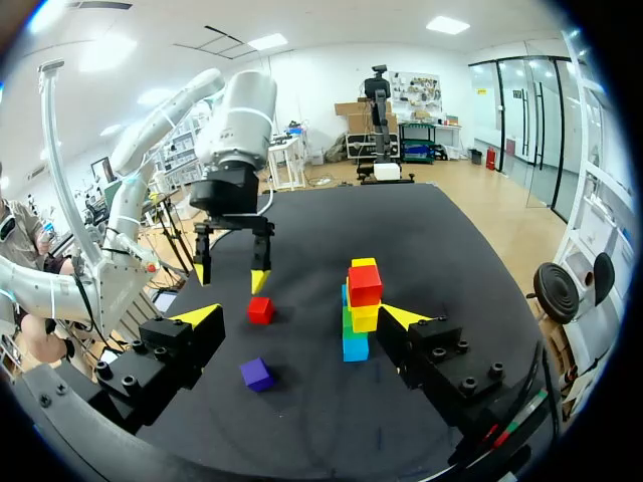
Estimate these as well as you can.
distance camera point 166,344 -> Roughly 56 millimeters
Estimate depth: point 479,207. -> Roughly 1881 millimeters
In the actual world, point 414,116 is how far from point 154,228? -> Roughly 5284 millimeters
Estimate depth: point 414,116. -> Roughly 3507 millimeters
